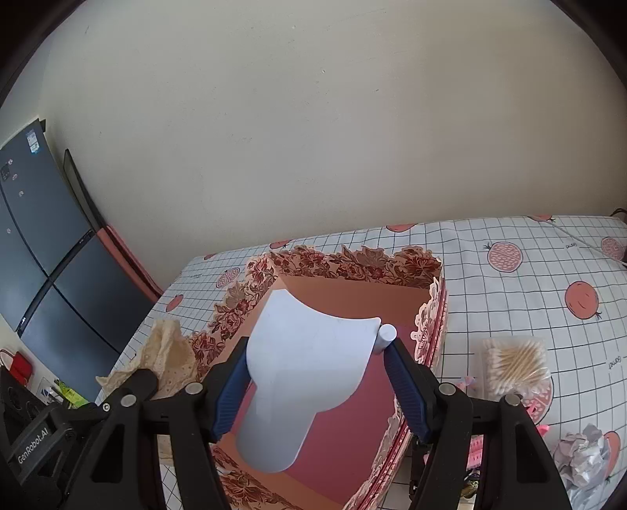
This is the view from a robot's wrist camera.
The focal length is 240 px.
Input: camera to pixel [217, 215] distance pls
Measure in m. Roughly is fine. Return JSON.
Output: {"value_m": 0.71}
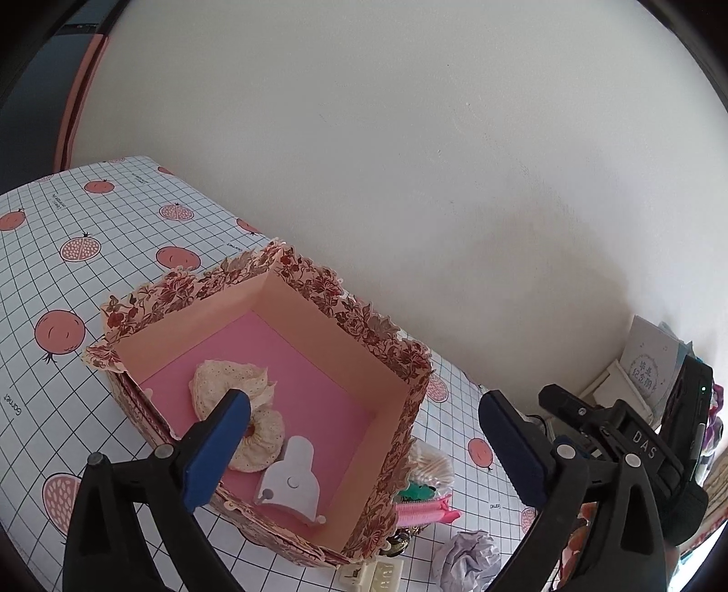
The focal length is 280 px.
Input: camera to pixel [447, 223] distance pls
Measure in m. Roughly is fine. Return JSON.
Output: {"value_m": 0.52}
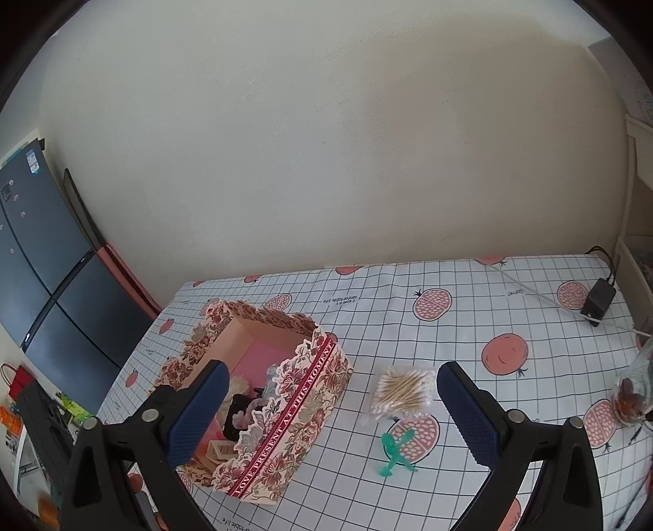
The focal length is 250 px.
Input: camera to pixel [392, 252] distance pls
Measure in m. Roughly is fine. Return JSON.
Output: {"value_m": 0.55}
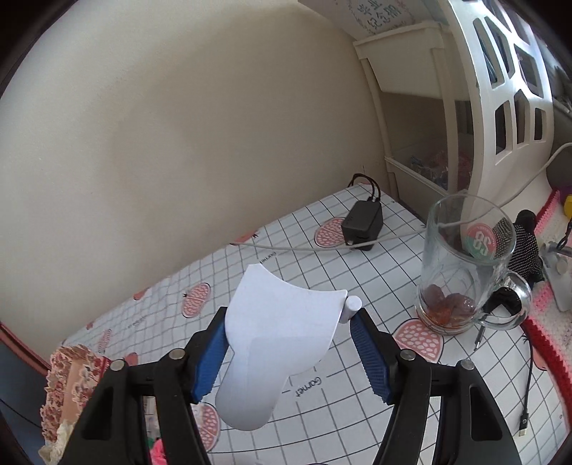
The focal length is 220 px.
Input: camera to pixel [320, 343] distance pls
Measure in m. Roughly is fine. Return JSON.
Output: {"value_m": 0.10}
